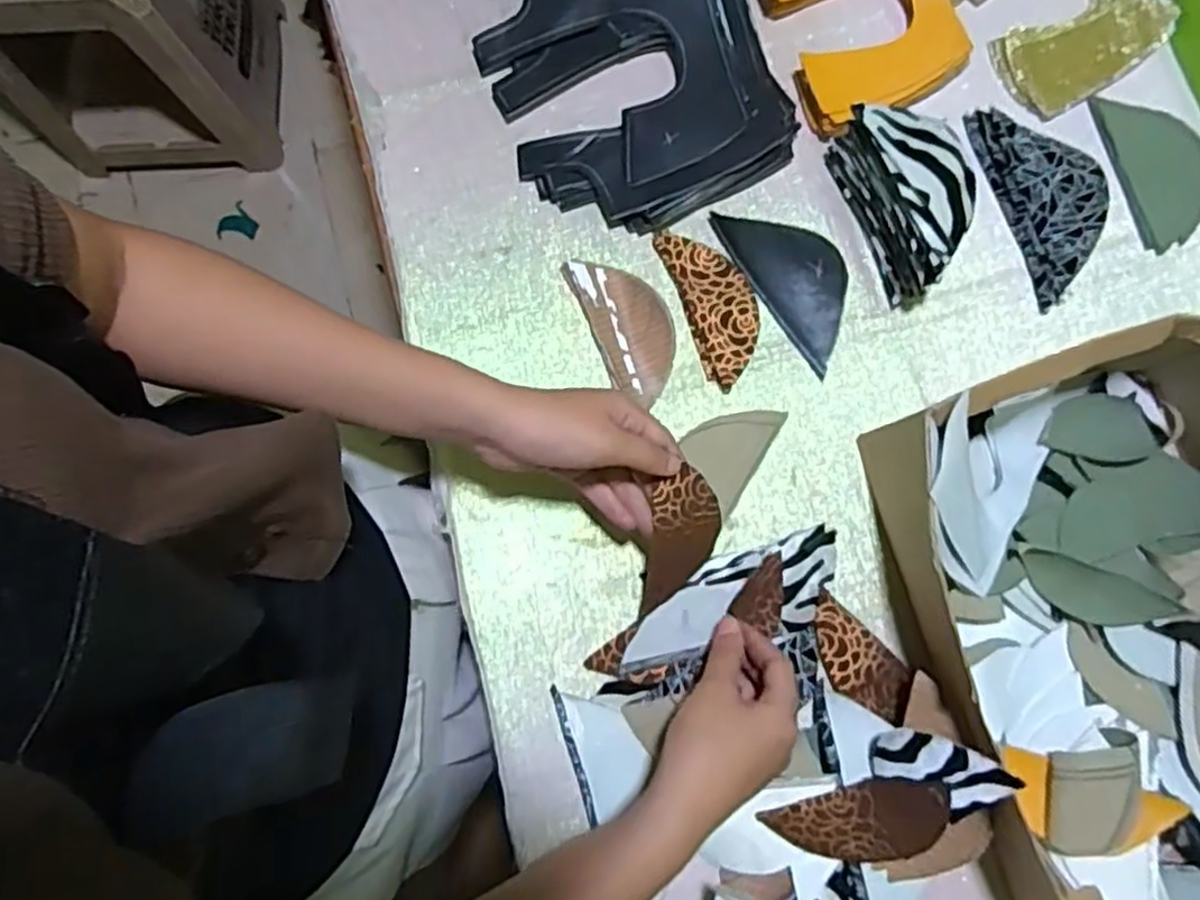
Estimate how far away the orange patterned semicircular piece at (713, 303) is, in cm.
54.2
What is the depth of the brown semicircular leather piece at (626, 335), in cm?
53.8
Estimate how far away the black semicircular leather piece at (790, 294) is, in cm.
54.8
